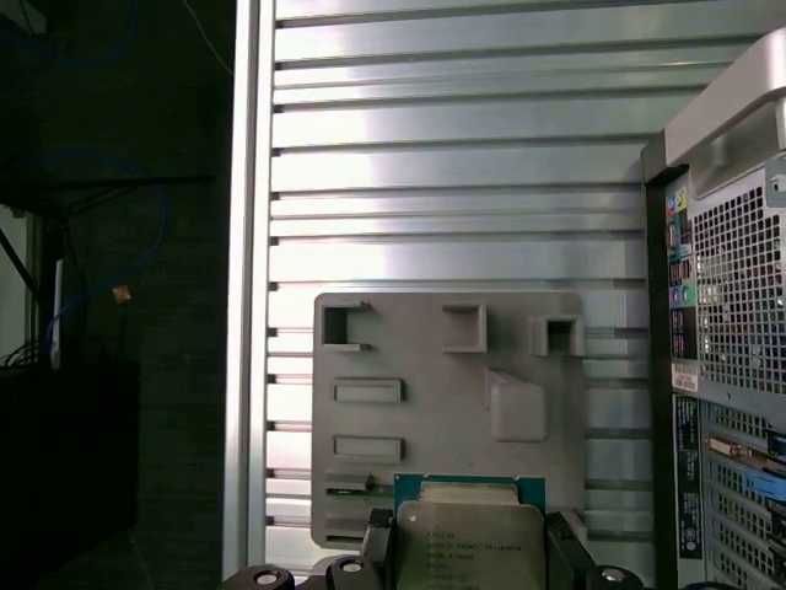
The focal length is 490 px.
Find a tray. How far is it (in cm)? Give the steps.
Position in the image: (448, 382)
Edge pixels: (312, 418), (586, 418)
Span in pixels = 586 - 312 = 274 px
Actual span: about 22.0 cm
Distance = focal length * actual span / span in pixels = 490 * 22.0 / 274 = 39.3 cm
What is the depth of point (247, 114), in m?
0.44
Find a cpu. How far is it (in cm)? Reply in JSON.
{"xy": [467, 535], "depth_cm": 14.6}
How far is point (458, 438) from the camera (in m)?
0.40
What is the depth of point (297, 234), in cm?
42.1
